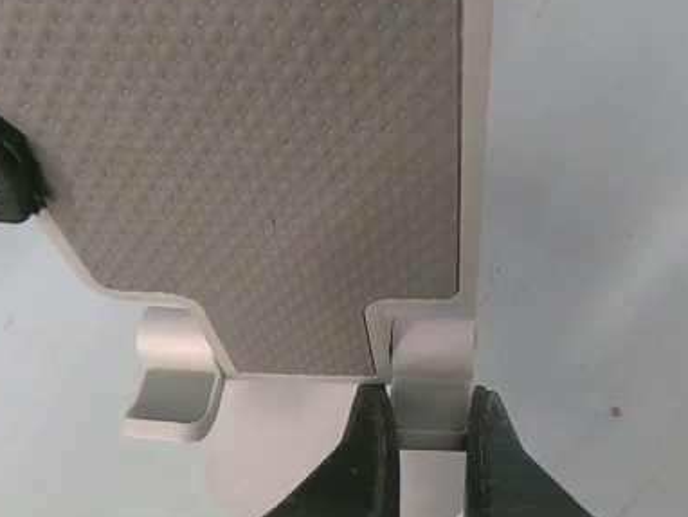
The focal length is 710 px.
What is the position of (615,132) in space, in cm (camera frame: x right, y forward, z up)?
(10.5, 26.6, 4.9)

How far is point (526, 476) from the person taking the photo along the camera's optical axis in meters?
0.092

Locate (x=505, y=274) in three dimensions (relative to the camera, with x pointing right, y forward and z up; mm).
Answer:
(62, 268, -6)

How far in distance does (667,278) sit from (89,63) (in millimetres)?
218

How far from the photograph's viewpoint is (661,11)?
0.890 ft

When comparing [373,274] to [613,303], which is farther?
[613,303]

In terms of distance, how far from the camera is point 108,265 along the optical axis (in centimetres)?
12.1

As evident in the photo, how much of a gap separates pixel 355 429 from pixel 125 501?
0.215 m

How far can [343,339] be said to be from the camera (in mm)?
129

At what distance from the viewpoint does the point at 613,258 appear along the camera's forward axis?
0.256m

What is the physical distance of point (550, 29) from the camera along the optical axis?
284 millimetres

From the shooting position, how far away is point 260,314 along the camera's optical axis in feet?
0.414

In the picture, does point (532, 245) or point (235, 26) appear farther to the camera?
point (532, 245)

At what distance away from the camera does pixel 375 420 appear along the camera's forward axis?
12.1 centimetres

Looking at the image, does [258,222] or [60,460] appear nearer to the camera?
[258,222]

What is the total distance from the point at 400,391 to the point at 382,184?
0.158 ft

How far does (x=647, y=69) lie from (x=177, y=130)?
0.742 ft

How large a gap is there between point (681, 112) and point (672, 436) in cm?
12.3

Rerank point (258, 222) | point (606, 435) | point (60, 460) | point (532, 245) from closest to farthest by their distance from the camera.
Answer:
1. point (258, 222)
2. point (606, 435)
3. point (532, 245)
4. point (60, 460)

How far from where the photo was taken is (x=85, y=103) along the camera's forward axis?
98 millimetres

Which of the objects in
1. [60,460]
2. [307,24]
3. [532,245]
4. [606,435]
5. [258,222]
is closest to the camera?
[307,24]

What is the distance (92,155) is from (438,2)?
0.174ft

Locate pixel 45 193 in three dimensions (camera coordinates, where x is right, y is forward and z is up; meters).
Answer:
(-0.043, 0.111, 0.009)
